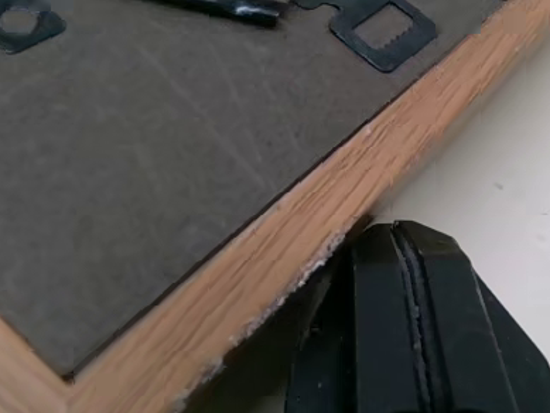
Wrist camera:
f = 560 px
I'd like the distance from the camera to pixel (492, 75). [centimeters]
About 10 centimetres from the camera.
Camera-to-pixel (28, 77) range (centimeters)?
Roughly 9 centimetres.
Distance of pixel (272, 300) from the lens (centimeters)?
It's about 7 centimetres away.
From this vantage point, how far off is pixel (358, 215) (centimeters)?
Estimated at 8 centimetres.
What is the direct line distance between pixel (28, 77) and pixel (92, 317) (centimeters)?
I'd say 4 centimetres.
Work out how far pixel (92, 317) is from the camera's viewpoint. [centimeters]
That's 7 centimetres.
